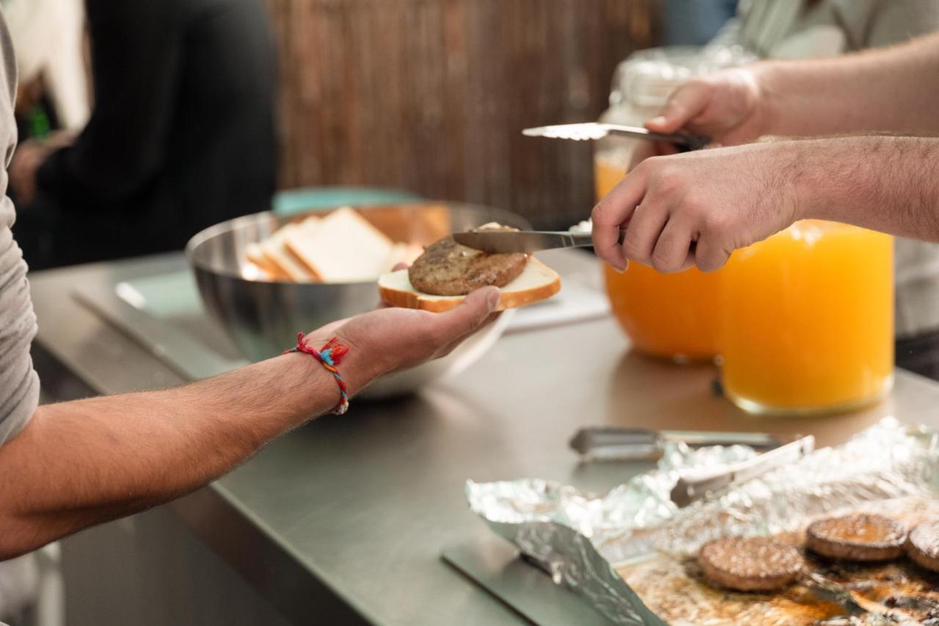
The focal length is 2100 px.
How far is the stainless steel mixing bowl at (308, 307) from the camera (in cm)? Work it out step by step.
Edges: (187, 247), (528, 226)
Physical span ≈ 32.6 cm
Apparent span = √((528 - 187)² + (247 - 226)²) = 342 px
Distance from the camera = focal length × physical span / apparent span = 2100 × 32.6 / 342 = 200.2 cm
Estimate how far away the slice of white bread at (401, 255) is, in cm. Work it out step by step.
Edges: (383, 272), (423, 247)
Physical span ≈ 4.9 cm
Apparent span = √((423 - 383)² + (272 - 247)²) = 47 px
Distance from the camera = focal length × physical span / apparent span = 2100 × 4.9 / 47 = 218.9 cm
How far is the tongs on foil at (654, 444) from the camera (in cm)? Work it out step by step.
Edges: (568, 444), (782, 444)
Physical span ≈ 19.0 cm
Apparent span = 782 - 568 = 214 px
Distance from the camera = focal length × physical span / apparent span = 2100 × 19.0 / 214 = 186.4 cm
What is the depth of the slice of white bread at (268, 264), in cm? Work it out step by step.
Edges: (253, 243), (285, 280)
Physical span ≈ 4.9 cm
Apparent span = √((285 - 253)² + (280 - 243)²) = 49 px
Distance from the camera = focal length × physical span / apparent span = 2100 × 4.9 / 49 = 210.0 cm
